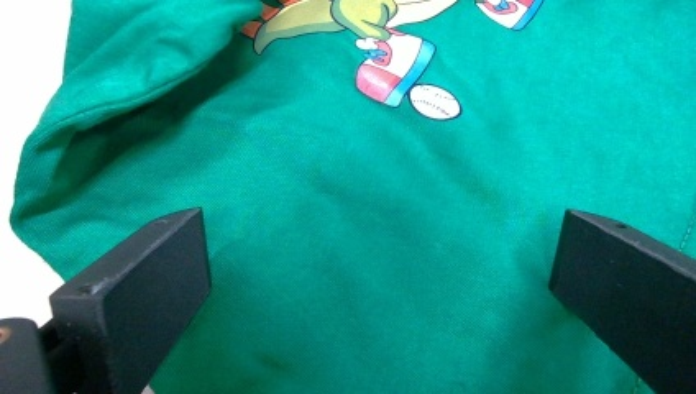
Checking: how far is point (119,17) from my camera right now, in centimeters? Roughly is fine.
~11 cm.
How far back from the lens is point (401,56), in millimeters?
~133 mm.
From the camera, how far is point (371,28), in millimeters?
~141 mm.
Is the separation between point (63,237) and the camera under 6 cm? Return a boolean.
False
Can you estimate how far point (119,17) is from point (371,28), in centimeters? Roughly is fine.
~9 cm.
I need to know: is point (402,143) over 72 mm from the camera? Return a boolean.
True
